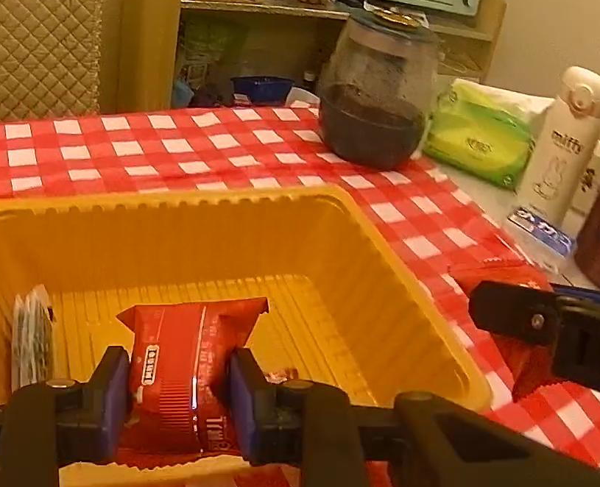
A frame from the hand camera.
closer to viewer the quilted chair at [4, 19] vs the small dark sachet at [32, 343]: small dark sachet
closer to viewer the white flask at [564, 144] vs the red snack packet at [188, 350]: red snack packet
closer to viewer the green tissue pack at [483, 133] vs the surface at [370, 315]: surface at [370, 315]
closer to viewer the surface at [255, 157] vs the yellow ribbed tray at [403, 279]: yellow ribbed tray at [403, 279]
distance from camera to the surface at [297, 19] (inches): 57.9
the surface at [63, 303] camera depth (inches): 13.8
